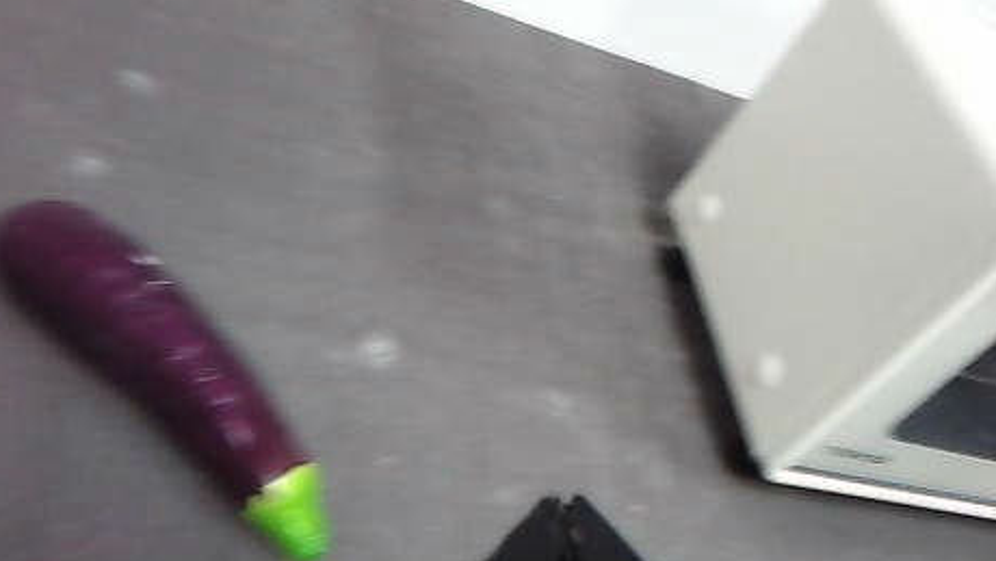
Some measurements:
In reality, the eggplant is 3.8 centimetres wide.
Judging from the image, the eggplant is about 15.8 centimetres long.
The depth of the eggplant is 35.0 centimetres.
